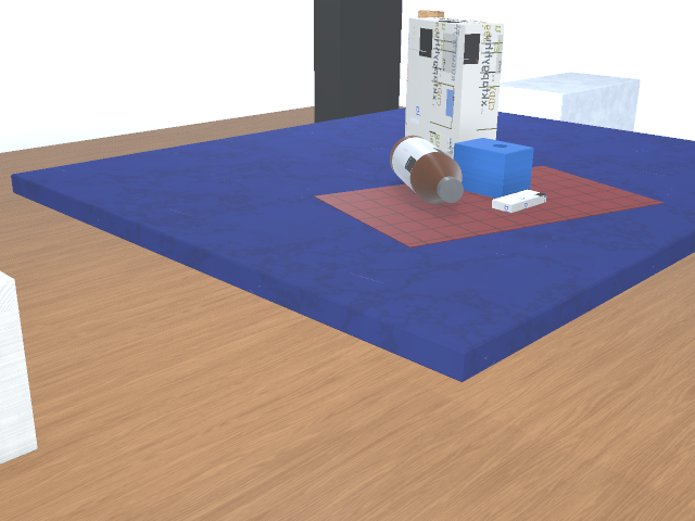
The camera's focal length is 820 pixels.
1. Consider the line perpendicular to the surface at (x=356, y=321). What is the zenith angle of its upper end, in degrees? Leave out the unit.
90
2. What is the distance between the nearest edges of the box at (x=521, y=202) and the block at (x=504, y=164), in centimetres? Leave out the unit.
1.5
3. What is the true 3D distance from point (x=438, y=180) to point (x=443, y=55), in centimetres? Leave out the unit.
25.0
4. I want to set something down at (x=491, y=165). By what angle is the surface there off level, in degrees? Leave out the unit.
90
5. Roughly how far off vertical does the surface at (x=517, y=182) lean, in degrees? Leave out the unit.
0
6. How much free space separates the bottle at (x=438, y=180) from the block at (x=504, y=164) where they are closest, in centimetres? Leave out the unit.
1.4
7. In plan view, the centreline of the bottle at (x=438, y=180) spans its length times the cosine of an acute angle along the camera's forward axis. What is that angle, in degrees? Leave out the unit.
11
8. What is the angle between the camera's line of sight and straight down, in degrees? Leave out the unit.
70
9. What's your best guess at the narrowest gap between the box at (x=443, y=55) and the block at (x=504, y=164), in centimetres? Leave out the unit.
1.4
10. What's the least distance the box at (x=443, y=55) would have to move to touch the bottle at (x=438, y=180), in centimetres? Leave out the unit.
2.9
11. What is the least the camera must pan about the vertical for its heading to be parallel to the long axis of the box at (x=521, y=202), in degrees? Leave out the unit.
47
